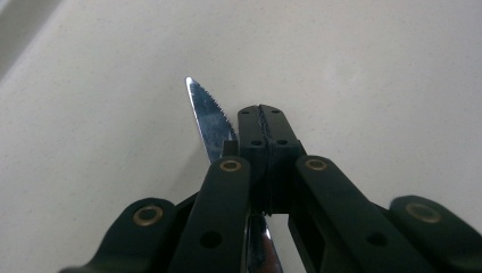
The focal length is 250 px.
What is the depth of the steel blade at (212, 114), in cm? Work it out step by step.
Real span: about 1.2 cm
Opposite edges: (196, 120), (222, 111)
Apparent span = sqrt((222 - 196)^2 + (120 - 111)^2) = 28 px
Distance from the camera = focal length * real span / apparent span = 250 * 1.2 / 28 = 10.7 cm
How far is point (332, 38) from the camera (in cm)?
12.2
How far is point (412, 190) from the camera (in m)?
0.12
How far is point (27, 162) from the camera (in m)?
0.10
